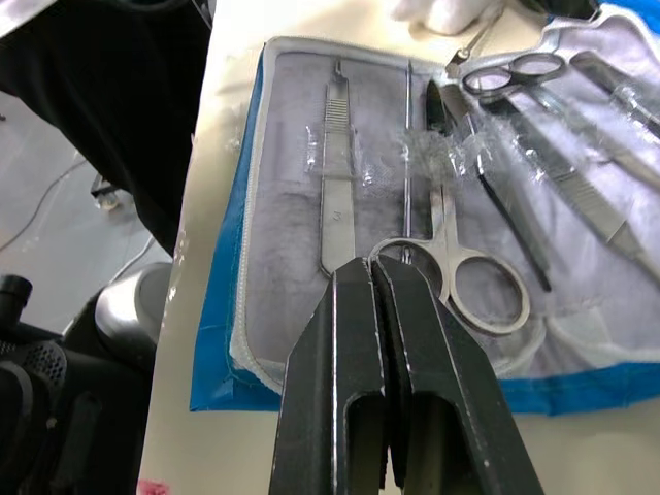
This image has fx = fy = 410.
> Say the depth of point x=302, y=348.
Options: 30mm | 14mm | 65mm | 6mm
65mm
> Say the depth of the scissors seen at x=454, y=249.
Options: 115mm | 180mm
115mm
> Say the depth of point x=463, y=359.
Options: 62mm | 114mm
62mm
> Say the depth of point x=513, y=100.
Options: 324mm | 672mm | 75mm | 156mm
156mm
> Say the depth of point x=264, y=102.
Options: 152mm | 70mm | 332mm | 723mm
152mm
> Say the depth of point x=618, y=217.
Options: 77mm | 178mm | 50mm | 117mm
117mm
